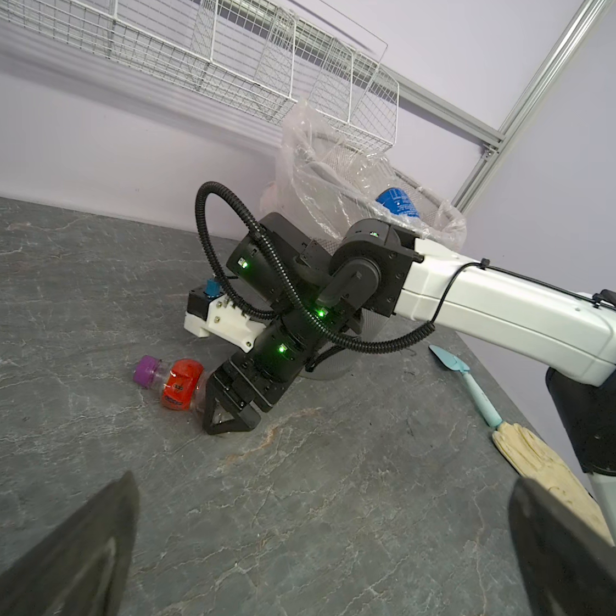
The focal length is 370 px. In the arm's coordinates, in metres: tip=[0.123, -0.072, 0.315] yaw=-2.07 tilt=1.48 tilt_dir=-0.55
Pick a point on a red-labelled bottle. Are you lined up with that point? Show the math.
Red-labelled bottle: pixel (179, 385)
Where the gripper would land if it went straight down: below the image
Offset right in the image: about -0.037 m
Offset up in the image: about 0.261 m
Image right, in the arm's axes = (cos(yaw), sin(yaw)) = (cos(-2.07), sin(-2.07)) = (-0.479, -0.878)
Image up, in the arm's axes = (-sin(yaw), cos(yaw)) = (0.878, -0.479)
Move = offset right * image right + offset up * image up = -0.037 * (-0.479, -0.878) + 0.261 * (0.878, -0.479) = (0.247, -0.093) m
New position = tip + move = (0.123, -0.072) + (0.247, -0.093) = (0.370, -0.165) m
Distance to move = sqrt(0.247^2 + (-0.093)^2) = 0.264 m
Lined up (within 0.02 m)? 0.264 >= 0.02, so no
